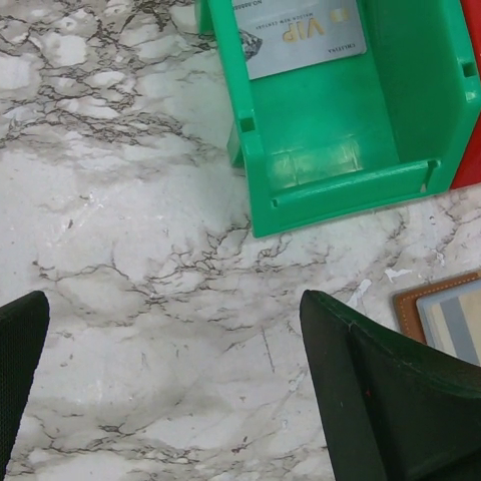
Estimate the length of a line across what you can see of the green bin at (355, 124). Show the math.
Actual size ≈ 12.0 cm
Edge pixels: (235, 117), (474, 60)
Size in the image = √((474 - 235)² + (117 - 60)²) = 246 px
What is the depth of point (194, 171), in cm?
29.1
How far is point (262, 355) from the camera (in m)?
0.291
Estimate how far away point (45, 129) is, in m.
0.292
